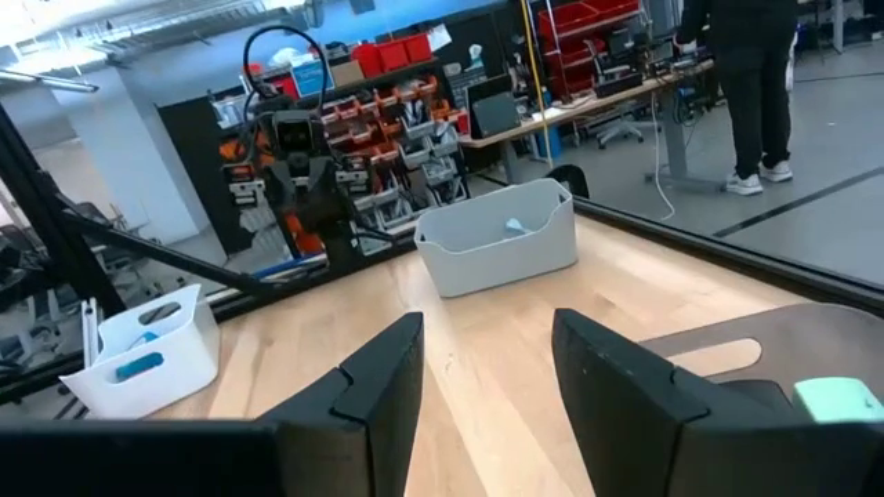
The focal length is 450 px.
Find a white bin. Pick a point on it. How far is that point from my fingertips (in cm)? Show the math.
Where the fingertips would meet: pixel (487, 327), depth ≈ 10.9 cm
White bin: pixel (477, 257), depth ≈ 52.4 cm
Forward = object depth - fingertip depth = 52.4 - 10.9 = 41.5 cm
Right of the fingertips ≈ 2.8 cm
Down from the fingertips ≈ -1.2 cm
Distance = √(forward² + right² + down²) = √(41.5² + 2.8² + (-1.2)²) = 41.6 cm
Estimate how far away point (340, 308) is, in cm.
63.0
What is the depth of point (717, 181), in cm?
272.7
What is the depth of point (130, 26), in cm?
416.5
